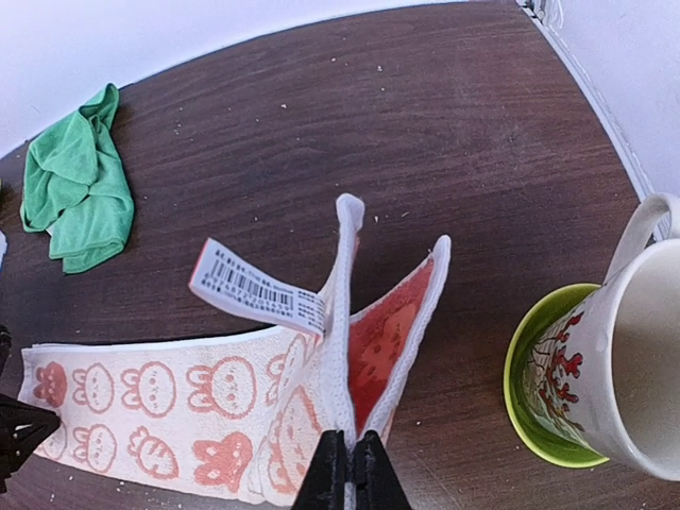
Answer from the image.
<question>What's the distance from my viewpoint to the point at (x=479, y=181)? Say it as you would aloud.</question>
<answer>two hundred eighty-nine millimetres</answer>
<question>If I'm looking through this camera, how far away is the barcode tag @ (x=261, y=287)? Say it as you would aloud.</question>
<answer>one hundred eleven millimetres</answer>
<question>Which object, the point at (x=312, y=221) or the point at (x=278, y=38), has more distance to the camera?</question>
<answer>the point at (x=278, y=38)</answer>
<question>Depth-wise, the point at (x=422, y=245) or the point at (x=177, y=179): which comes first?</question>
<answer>the point at (x=422, y=245)</answer>
